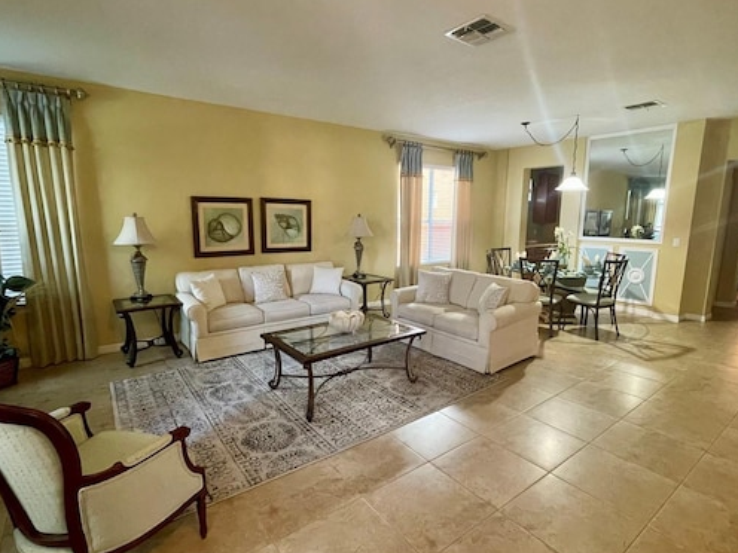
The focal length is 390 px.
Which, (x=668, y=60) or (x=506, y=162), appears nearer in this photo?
(x=668, y=60)

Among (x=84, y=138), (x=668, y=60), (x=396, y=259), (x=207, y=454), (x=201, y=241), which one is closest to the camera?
(x=207, y=454)

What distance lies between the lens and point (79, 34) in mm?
2953

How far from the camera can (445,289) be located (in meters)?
4.55

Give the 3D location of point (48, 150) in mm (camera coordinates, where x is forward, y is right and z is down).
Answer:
(3781, -2982, -1169)

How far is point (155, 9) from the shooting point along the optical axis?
2.57m

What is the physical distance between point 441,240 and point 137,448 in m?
6.02

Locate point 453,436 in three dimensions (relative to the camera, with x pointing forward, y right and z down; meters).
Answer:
(2.67, 0.58, 1.10)

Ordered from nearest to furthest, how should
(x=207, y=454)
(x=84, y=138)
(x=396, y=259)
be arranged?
(x=207, y=454), (x=84, y=138), (x=396, y=259)

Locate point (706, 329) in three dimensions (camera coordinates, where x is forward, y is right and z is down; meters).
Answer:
(5.14, 4.51, 0.71)

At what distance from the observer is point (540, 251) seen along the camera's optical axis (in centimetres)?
765

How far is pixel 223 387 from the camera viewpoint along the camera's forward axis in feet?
11.3

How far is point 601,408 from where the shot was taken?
3.04 meters

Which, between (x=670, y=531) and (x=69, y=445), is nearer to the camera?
(x=69, y=445)

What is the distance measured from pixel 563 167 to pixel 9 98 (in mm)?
7510

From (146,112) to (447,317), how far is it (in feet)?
12.6

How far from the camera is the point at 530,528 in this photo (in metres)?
1.89

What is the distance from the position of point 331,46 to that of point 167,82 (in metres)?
1.89

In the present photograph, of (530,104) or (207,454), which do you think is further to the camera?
(530,104)

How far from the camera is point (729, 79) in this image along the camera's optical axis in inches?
141

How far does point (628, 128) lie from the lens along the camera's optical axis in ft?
18.6

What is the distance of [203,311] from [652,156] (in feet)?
21.4

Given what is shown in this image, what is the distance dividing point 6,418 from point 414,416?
232 centimetres
